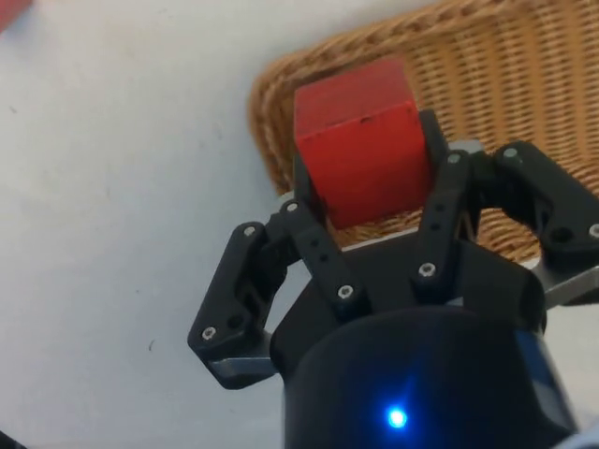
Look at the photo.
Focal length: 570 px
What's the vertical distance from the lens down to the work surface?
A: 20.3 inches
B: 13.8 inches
B: 13.8 inches

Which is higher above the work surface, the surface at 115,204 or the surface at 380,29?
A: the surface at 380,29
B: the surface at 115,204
A: the surface at 380,29

